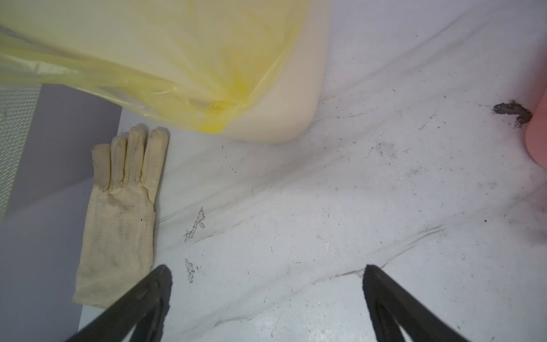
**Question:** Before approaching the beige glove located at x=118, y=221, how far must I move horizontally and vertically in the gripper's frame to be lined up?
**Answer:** left: 216 millimetres / down: 103 millimetres

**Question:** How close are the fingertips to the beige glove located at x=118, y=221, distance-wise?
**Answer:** ~288 millimetres

